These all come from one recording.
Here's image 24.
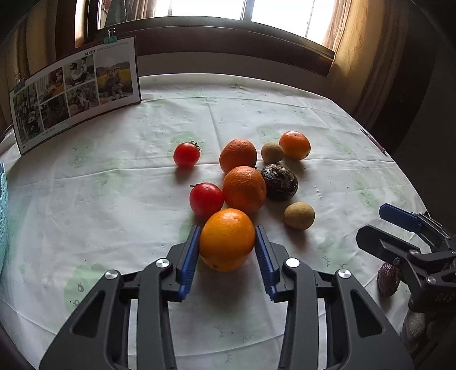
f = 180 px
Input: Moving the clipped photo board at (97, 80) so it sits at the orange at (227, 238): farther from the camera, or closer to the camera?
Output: Closer
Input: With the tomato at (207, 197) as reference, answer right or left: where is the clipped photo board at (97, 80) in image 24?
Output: Left
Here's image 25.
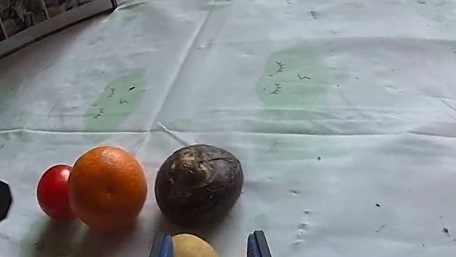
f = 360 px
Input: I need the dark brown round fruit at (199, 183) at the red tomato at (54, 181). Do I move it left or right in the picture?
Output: Left
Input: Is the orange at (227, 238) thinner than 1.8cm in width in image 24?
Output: Nope
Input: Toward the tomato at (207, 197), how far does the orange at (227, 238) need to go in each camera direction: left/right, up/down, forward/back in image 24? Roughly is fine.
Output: Left: 2cm; up: 2cm; forward: 3cm
